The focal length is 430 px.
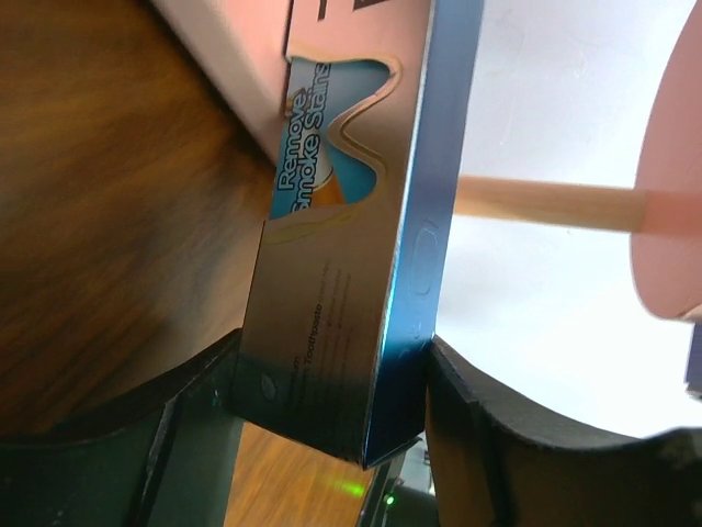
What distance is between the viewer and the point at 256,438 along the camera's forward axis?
20.1 cm

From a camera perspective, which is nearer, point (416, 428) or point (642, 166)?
point (416, 428)

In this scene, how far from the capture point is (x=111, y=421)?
0.231ft

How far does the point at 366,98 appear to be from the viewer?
114mm

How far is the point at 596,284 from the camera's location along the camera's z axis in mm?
558

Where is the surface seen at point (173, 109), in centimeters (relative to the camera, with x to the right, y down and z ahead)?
(-5.4, -4.7, 12.5)

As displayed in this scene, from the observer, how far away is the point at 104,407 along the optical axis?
0.08 meters

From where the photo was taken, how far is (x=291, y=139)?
126mm

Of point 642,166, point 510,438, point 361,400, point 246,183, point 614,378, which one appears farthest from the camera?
point 614,378

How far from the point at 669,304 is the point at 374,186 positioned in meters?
0.19

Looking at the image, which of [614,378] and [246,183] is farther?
[614,378]

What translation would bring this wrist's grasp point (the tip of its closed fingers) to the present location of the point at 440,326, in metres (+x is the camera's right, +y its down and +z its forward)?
(0.140, 0.071, 0.536)

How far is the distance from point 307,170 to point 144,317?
0.213ft

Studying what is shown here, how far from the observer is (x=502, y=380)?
27.63 inches

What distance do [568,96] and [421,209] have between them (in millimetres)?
440

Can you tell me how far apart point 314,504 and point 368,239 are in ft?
0.82

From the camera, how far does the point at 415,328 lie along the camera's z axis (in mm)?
115

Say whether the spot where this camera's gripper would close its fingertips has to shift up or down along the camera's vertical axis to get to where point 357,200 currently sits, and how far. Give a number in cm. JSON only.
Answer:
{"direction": "up", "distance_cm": 4.2}

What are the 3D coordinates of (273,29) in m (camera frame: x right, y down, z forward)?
(-0.024, -0.067, 0.120)

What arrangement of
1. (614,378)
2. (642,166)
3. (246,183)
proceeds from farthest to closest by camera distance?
(614,378)
(642,166)
(246,183)

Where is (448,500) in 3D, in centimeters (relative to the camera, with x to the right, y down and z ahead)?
(2.1, 5.3, 9.7)

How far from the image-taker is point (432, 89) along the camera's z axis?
0.366 feet

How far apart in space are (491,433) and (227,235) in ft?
0.39

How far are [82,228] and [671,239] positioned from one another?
0.867 ft

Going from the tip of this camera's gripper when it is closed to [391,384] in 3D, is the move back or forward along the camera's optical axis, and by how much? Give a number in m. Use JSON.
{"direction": "back", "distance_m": 0.041}

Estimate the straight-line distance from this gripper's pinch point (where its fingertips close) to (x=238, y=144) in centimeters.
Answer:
7.9

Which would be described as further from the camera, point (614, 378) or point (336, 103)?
point (614, 378)
